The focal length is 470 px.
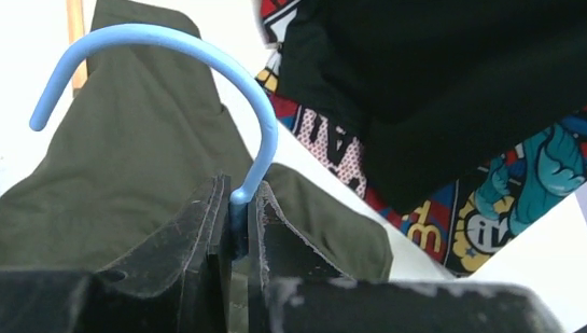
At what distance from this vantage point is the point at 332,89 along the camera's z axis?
53.3 centimetres

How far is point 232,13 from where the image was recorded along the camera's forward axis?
50.4 centimetres

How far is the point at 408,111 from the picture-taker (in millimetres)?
470

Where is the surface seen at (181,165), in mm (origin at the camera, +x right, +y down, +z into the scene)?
(-100, -1, 409)

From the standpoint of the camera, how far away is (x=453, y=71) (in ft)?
1.340

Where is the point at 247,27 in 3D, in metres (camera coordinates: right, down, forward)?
(-0.052, -0.155, 0.509)

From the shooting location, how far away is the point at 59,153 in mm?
361

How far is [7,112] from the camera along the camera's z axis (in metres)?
0.370

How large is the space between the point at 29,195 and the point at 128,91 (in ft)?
0.398

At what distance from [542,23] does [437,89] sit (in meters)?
0.108

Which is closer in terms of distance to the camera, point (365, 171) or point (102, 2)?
point (102, 2)

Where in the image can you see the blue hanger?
[161, 39]

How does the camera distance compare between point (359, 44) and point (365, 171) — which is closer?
point (359, 44)

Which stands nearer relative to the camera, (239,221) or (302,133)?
(239,221)

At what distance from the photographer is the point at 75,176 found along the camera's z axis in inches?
14.41

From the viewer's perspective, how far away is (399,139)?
0.485 m

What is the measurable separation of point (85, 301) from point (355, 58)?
484 millimetres

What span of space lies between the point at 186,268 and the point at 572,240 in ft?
2.493
